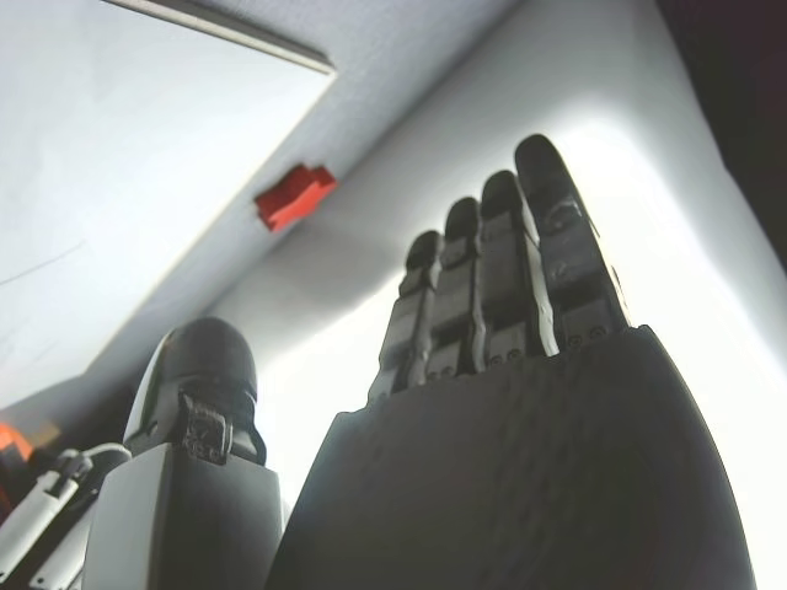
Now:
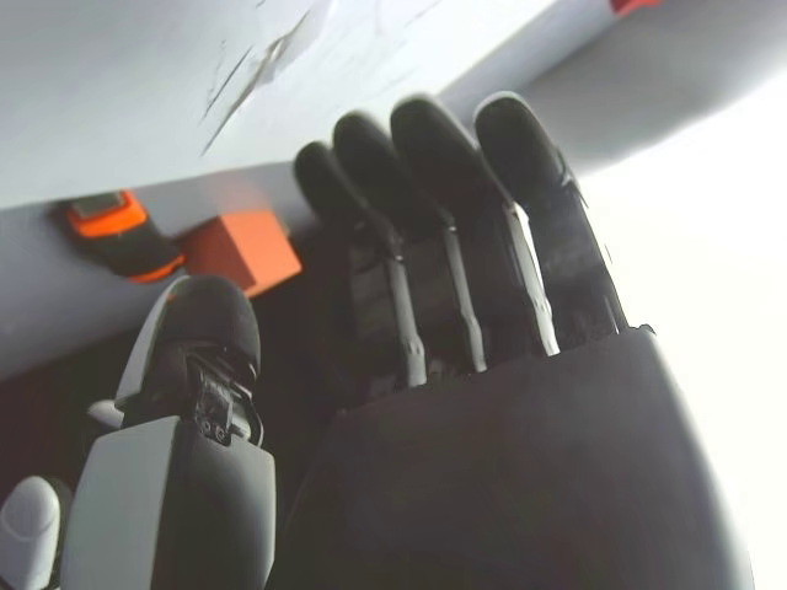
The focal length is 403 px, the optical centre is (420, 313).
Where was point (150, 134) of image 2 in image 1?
out of view
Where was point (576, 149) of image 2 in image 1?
[319, 304]
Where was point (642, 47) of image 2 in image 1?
[335, 227]
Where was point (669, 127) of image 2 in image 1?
[378, 281]
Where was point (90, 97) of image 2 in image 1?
out of view
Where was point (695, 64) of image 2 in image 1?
[376, 237]
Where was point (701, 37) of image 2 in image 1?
[371, 218]
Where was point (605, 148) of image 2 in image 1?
[340, 301]
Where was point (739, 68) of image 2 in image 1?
[405, 237]
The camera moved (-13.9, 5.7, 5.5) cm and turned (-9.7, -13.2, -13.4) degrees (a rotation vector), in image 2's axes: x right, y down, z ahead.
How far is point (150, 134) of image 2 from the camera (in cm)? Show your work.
Same point in image 1: out of view, so can't triangulate
Depth by eye ~ 14.8 cm
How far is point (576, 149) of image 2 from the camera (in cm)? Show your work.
Same point in image 1: (319, 304)
Lens distortion: small
With the camera's turn undone = (319, 304) rotated by (9.7, 13.2, 13.4) degrees = (425, 224)
Disparity in x = 425 - 576 = -151 px
Pixels from centre = 425 - 420 = 5 px
Depth = (focal length * move right - pixels from centre * move ahead) / disparity = (403 * (-13.9) - 5 * 5.5) / (-151) = (-5601.7 - 27.5) / (-151) = -5629.2 / (-151) = 37.3 cm
